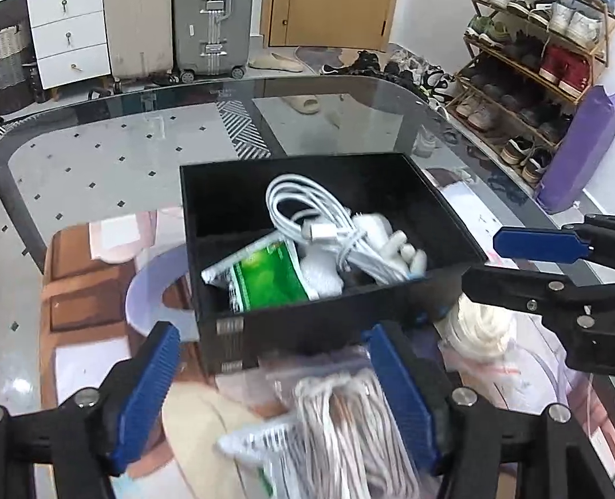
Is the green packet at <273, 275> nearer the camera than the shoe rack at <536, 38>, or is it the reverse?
the green packet
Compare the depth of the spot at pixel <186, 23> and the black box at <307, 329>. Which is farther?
the spot at pixel <186, 23>
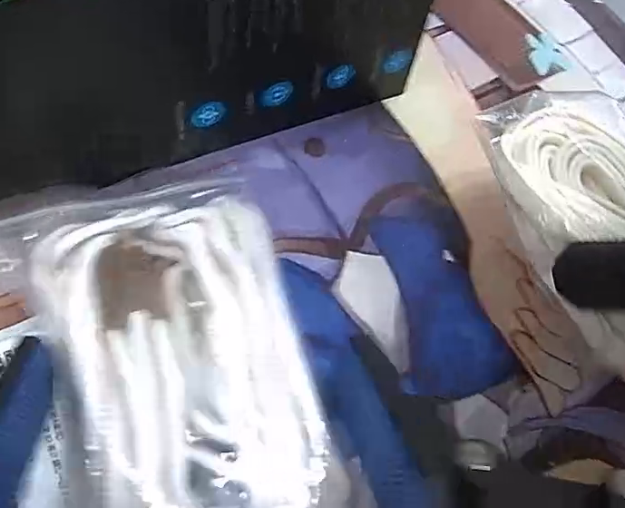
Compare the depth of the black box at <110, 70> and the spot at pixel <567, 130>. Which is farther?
the spot at pixel <567, 130>
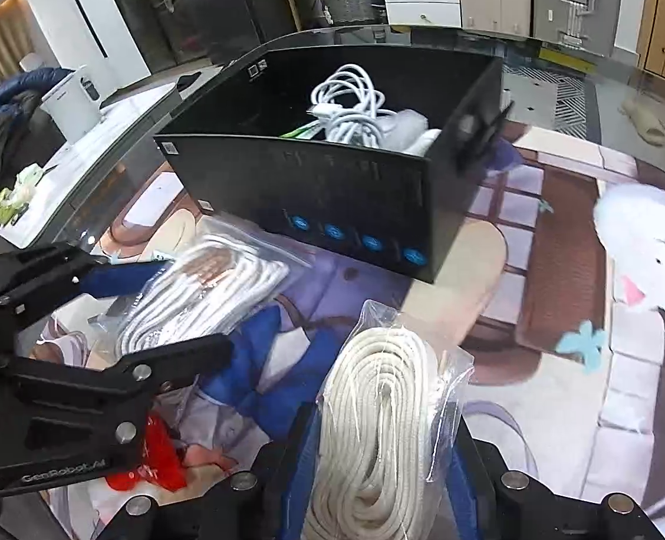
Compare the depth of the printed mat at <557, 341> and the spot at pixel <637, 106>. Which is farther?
the spot at pixel <637, 106>
